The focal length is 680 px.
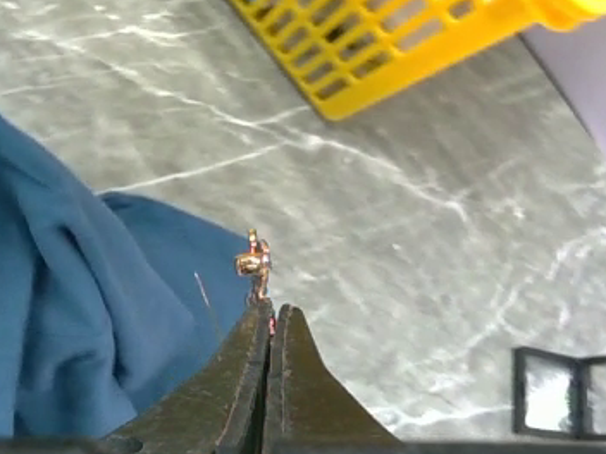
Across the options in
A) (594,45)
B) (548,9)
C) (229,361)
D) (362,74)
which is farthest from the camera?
(594,45)

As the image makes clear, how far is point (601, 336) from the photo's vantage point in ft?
2.00

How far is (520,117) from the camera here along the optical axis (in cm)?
63.1

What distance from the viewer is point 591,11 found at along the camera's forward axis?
11.91 inches

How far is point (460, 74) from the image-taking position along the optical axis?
0.61m

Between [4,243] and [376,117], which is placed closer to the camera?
[4,243]

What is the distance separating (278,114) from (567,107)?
324 mm

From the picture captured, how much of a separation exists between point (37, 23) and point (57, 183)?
0.30 meters

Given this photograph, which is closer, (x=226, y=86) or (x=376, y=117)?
(x=226, y=86)

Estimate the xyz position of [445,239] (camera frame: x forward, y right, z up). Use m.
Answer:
(0.549, 0.115, -0.011)

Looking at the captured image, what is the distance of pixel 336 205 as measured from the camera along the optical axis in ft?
1.66

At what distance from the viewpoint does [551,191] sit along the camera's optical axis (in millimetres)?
625

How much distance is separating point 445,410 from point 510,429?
6.7 centimetres

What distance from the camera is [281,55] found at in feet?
1.62

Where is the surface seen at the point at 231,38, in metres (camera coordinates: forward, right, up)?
(0.499, -0.053, 0.138)

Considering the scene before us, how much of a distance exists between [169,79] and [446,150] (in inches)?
9.52

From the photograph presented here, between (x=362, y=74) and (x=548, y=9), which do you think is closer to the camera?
(x=548, y=9)

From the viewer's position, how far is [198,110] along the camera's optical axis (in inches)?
18.55

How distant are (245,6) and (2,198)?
350mm

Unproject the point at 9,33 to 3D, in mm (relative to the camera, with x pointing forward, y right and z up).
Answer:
(422, -184, 121)

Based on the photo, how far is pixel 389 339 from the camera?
1.636 feet

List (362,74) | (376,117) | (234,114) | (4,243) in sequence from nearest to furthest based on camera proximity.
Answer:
(4,243)
(362,74)
(234,114)
(376,117)

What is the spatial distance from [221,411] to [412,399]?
1.412 feet
